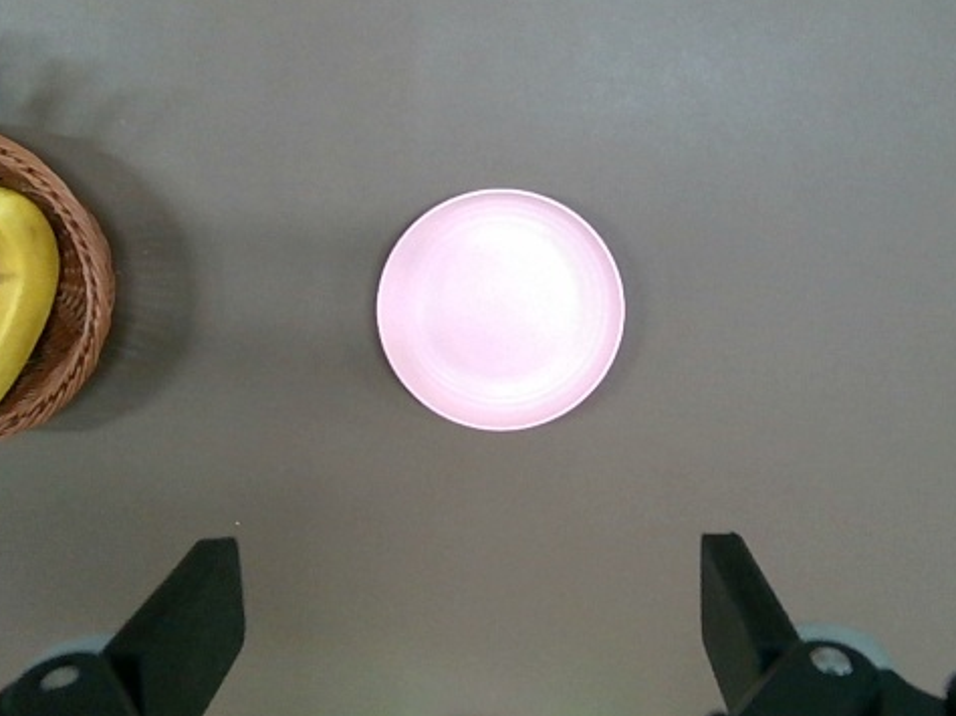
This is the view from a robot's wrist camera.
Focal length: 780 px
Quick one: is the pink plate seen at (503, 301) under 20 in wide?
Yes.
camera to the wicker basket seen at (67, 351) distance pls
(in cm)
About 62.0 cm.
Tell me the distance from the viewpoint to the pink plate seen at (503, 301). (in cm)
About 63.8 cm.
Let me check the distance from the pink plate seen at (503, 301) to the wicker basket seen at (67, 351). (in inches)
About 13.8 in.
